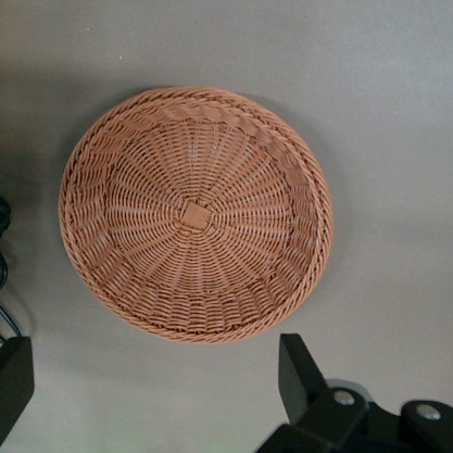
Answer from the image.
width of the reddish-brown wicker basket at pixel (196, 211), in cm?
29.1 centimeters

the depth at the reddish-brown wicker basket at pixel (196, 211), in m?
0.484 meters

